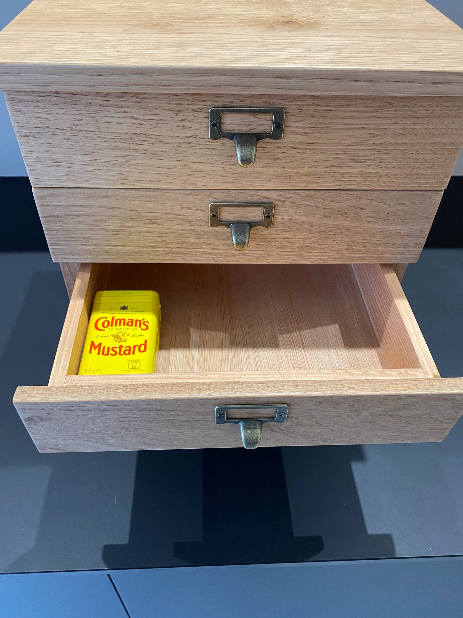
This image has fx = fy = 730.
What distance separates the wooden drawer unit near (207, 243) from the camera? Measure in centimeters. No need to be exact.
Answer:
about 61 cm
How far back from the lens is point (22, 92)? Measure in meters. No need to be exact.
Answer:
about 0.53 m
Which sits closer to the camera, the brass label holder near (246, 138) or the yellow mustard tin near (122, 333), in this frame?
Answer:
the brass label holder
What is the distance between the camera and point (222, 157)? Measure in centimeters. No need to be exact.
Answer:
about 56 cm
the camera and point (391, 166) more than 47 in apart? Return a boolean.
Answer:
false
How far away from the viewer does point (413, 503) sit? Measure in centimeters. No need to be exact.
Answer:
about 71 cm
